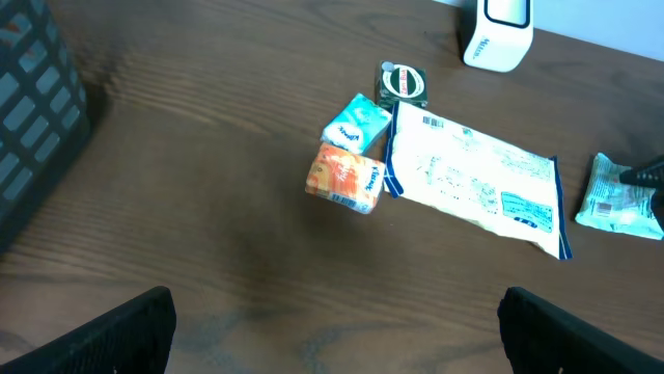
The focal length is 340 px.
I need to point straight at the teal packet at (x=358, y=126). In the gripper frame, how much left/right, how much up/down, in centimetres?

2.6 centimetres to the right; 3.2 centimetres down.

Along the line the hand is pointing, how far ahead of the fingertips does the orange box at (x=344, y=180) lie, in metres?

0.241 metres.

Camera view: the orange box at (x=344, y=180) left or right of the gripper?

Right.

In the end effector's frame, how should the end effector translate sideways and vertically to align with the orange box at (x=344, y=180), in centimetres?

1.1 centimetres to the right; 7.3 centimetres down.

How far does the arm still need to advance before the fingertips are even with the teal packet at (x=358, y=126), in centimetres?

29.4 centimetres.

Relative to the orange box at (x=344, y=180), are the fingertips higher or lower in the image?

Lower.

